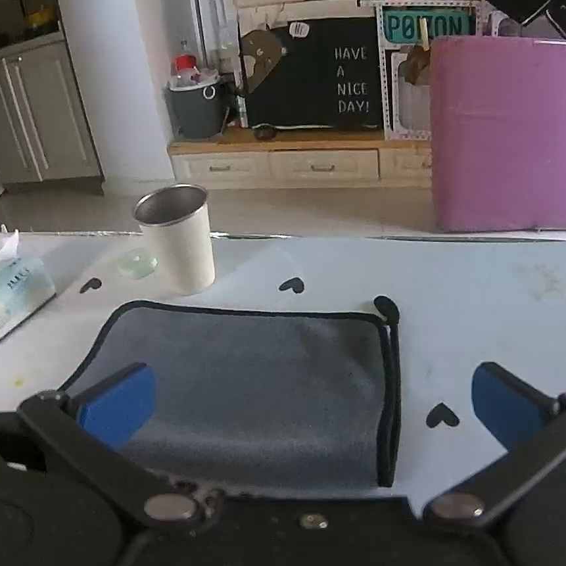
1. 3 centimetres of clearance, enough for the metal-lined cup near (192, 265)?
no
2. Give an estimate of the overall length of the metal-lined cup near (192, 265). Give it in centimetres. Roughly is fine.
12 centimetres
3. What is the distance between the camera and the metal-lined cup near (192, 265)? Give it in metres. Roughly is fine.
0.52 metres
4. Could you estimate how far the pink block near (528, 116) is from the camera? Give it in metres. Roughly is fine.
1.61 metres
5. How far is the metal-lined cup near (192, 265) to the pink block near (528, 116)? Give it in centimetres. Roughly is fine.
149 centimetres
